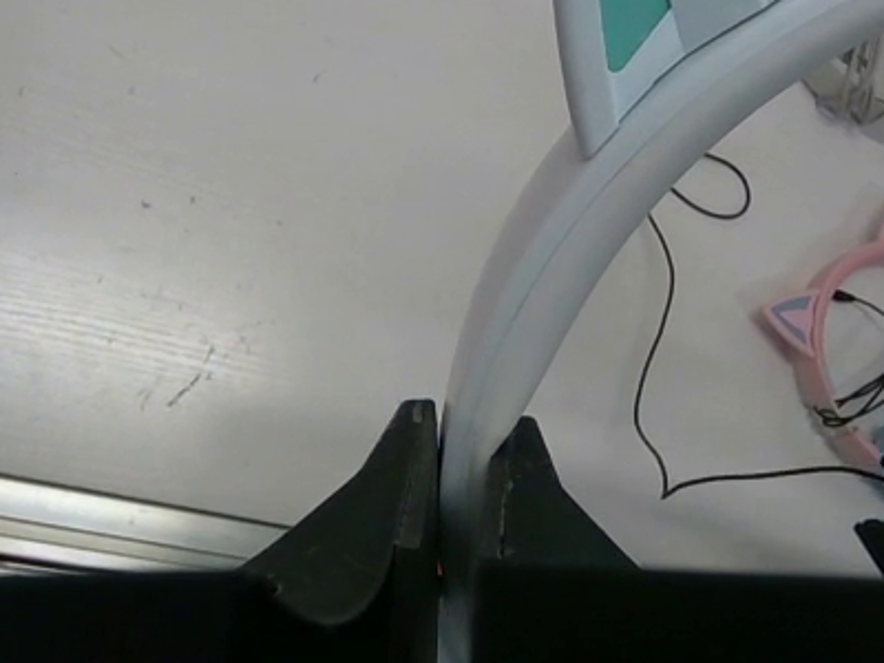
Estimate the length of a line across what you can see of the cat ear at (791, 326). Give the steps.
Actual size ≈ 4.0 cm
Edge pixels: (791, 295), (791, 350)
Size in the image = 350 − 295 = 55 px
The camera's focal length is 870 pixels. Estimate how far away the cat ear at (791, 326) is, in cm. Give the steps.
Distance = focal length × actual size / size in the image = 870 × 4.0 / 55 = 63.3 cm
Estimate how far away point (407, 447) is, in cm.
11.8
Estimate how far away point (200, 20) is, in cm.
51.9
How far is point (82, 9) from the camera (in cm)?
49.5
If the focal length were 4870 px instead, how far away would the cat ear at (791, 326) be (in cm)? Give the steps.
Distance = focal length × actual size / size in the image = 4870 × 4.0 / 55 = 354.2 cm
